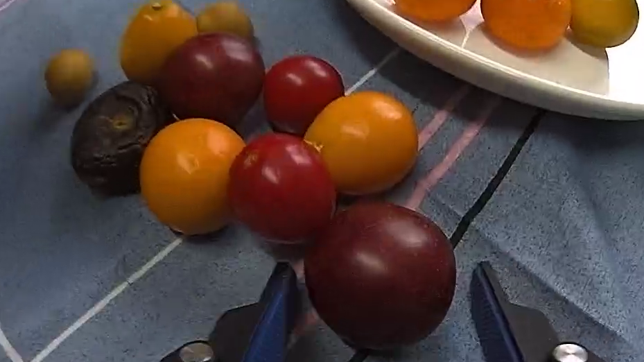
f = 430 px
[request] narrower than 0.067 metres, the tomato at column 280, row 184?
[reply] yes
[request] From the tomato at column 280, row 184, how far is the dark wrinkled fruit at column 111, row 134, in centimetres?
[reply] 7.8 centimetres
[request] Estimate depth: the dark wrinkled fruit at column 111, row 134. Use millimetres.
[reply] 131 millimetres
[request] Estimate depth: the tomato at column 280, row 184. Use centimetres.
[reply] 10.7 centimetres
